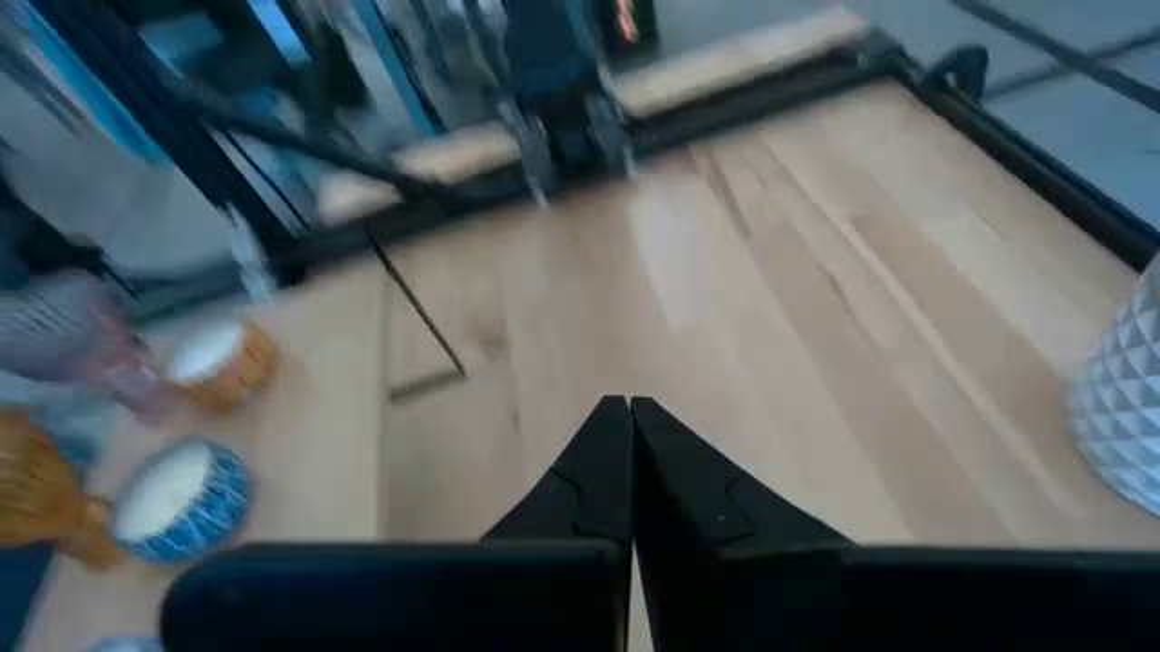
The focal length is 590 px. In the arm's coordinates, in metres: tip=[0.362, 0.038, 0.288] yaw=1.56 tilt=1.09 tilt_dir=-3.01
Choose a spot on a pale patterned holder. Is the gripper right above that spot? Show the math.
Pale patterned holder: at (1113, 401)
Where the gripper would land: below the image
Offset right in the image ≈ 0.229 m
Offset up in the image ≈ 0.121 m
Image right, in the arm's axes = (cos(yaw), sin(yaw)) = (cos(1.56), sin(1.56)) = (0.011, 1.000)
Image up, in the arm's axes = (-sin(yaw), cos(yaw)) = (-1.000, 0.011)
Move = offset right × image right + offset up × image up = 0.229 × (0.011, 1.000) + 0.121 × (-1.000, 0.011) = (-0.118, 0.230) m
Goal = tip + move = (0.362, 0.038) + (-0.118, 0.230) = (0.244, 0.268) m
Length of the move = √((-0.118)² + 0.230²) = 0.259 m
Lined up (within 0.02 m)? 0.259 ≥ 0.02, so no
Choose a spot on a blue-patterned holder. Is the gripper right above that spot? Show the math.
Blue-patterned holder: at (200, 531)
Where the gripper would land: below the image
Offset right in the image ≈ -0.244 m
Offset up in the image ≈ 0.053 m
Image right, in the arm's axes = (cos(yaw), sin(yaw)) = (cos(1.56), sin(1.56)) = (0.011, 1.000)
Image up, in the arm's axes = (-sin(yaw), cos(yaw)) = (-1.000, 0.011)
Move = offset right × image right + offset up × image up = -0.244 × (0.011, 1.000) + 0.053 × (-1.000, 0.011) = (-0.056, -0.243) m
Goal = tip + move = (0.362, 0.038) + (-0.056, -0.243) = (0.306, -0.205) m
Length of the move = √((-0.056)² + (-0.243)²) = 0.249 m
Lined up (within 0.02 m)? 0.249 ≥ 0.02, so no
